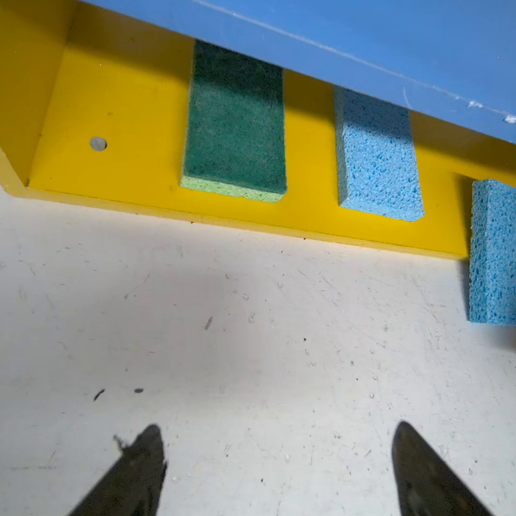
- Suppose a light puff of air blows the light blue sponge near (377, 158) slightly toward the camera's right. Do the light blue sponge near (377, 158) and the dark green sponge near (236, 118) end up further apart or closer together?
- further apart
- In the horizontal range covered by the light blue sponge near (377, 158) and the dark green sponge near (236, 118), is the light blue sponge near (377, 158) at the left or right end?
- right
